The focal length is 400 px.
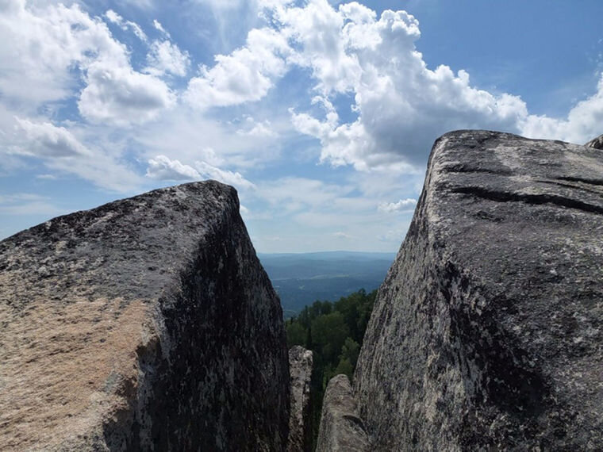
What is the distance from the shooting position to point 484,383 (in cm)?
420

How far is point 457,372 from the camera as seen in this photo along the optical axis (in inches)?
181

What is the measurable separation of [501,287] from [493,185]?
96.1 inches

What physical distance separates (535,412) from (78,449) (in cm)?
397

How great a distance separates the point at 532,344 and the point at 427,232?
237 cm

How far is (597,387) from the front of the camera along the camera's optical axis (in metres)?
3.55

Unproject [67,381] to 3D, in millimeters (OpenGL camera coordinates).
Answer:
(-2167, -1446, -3734)

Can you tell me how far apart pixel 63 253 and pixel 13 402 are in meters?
1.99

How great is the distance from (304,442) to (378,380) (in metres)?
2.59

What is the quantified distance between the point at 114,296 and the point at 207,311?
4.26 feet

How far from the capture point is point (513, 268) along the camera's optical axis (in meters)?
4.62

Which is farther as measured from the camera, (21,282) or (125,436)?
(21,282)

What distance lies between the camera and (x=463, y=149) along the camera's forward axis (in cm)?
766

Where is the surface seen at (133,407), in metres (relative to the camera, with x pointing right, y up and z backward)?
(-1.58, -1.71, -3.78)

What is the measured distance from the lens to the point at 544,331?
4.00 meters

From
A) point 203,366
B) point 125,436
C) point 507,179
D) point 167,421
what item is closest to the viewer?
point 125,436

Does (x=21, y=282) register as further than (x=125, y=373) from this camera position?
Yes

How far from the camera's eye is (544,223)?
5.32 meters

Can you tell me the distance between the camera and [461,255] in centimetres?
498

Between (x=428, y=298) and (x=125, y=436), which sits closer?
(x=125, y=436)

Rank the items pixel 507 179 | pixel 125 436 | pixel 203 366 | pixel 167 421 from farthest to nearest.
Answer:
pixel 507 179
pixel 203 366
pixel 167 421
pixel 125 436

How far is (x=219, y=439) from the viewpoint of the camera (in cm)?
527

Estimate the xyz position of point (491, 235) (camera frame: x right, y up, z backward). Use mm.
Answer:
(2459, -118, -5211)
